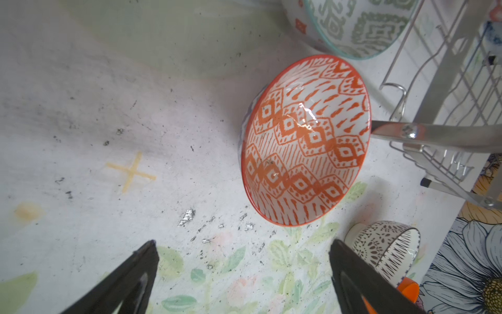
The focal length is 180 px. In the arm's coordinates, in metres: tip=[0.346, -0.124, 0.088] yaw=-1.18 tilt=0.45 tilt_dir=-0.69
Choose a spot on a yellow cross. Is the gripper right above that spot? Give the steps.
Yellow cross: at (131, 171)
Going straight down, the gripper lands at: (209, 188)
Gap right in the picture ≈ -0.058 m
Gap up in the picture ≈ 0.025 m
Picture right, in the arm's axes = (cos(yaw), sin(yaw)) = (cos(-1.18), sin(-1.18)) = (0.381, -0.925)
Picture up, in the arm's axes = (-sin(yaw), cos(yaw)) = (0.925, 0.381)
Move = gap right · picture right + gap up · picture up = -0.058 · (0.381, -0.925) + 0.025 · (0.925, 0.381) = (0.001, 0.063) m
Goal = tip + move = (0.346, -0.124) + (0.001, 0.063) = (0.347, -0.061) m
Distance to move = √(0.001² + 0.063²) = 0.063 m
Lined up (within 0.02 m)? 0.063 ≥ 0.02, so no
